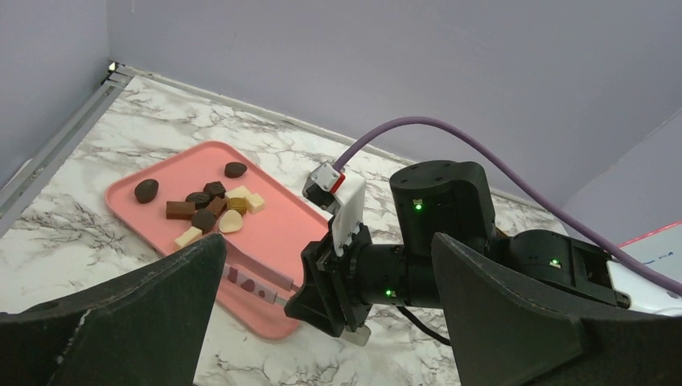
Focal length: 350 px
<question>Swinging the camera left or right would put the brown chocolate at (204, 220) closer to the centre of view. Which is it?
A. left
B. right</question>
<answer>A.</answer>
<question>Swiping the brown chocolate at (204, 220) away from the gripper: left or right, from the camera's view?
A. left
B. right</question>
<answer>A.</answer>
